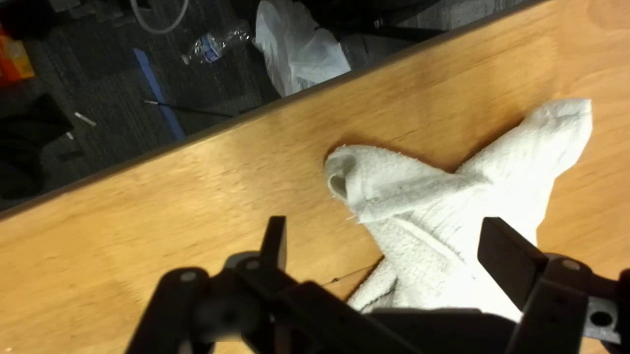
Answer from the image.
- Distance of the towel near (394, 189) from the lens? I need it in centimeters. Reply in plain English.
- Looks like 24.2 cm.
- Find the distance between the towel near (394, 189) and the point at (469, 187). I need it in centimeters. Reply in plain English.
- Approximately 5.5 cm.
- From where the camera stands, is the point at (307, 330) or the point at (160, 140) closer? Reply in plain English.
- the point at (307, 330)
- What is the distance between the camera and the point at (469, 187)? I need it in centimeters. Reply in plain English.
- Roughly 25.0 cm from the viewpoint.
